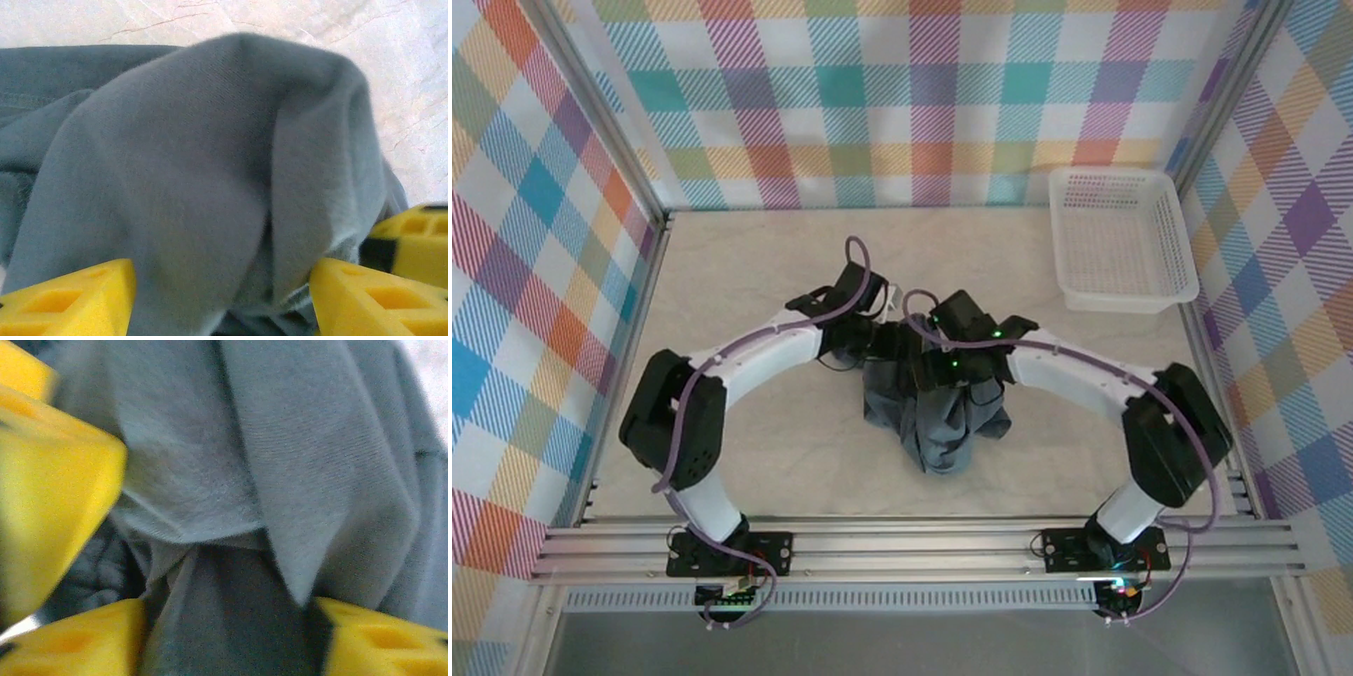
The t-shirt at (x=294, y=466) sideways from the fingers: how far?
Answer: Right: 17 millimeters.
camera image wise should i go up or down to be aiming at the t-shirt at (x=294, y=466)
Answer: Up.
